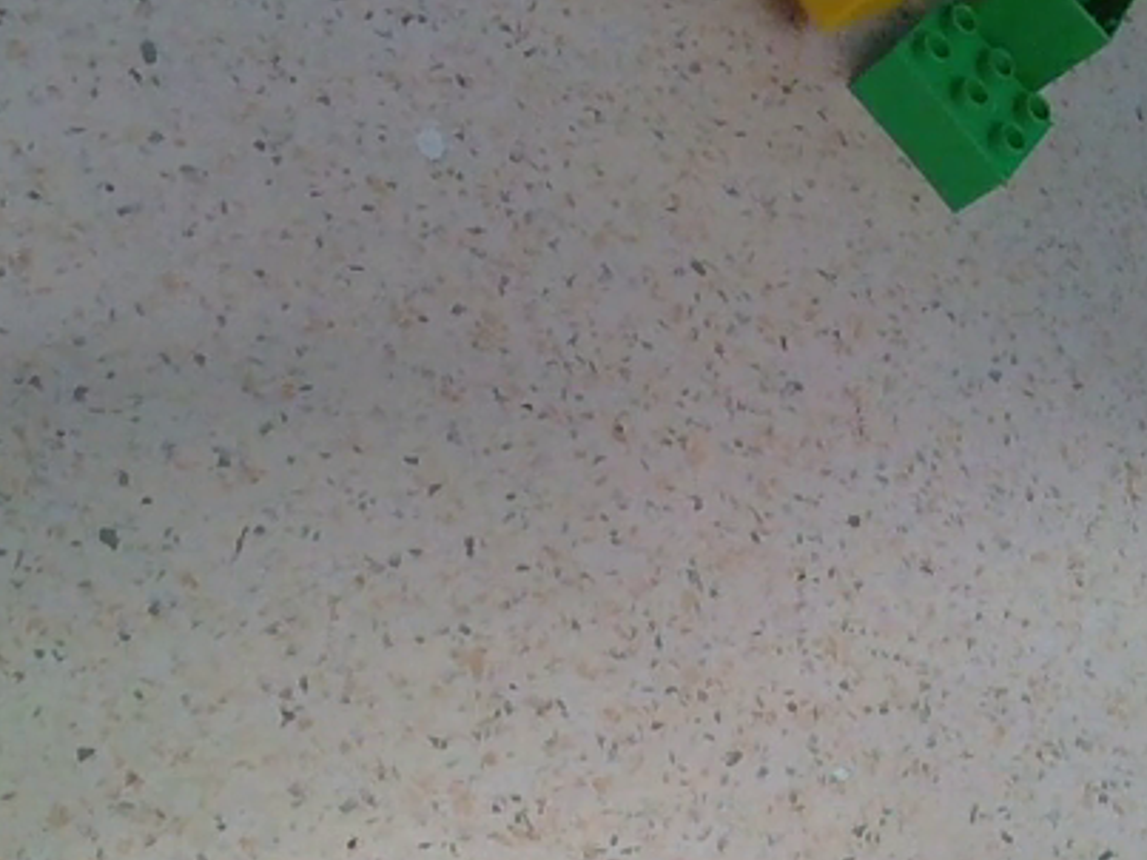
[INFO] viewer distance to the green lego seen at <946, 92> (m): 0.298
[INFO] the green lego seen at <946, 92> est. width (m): 0.046
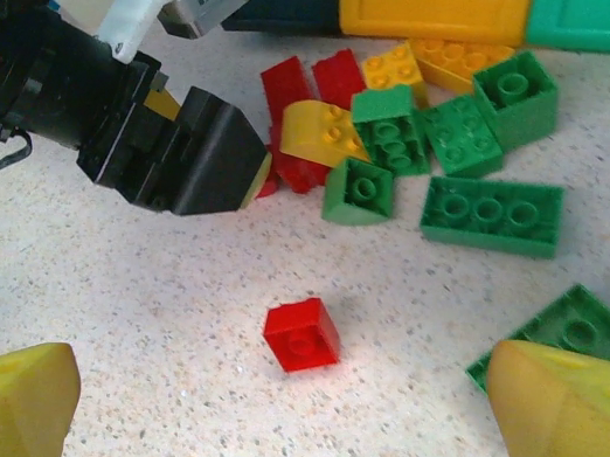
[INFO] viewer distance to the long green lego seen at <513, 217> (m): 0.228
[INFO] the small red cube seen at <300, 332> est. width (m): 0.036
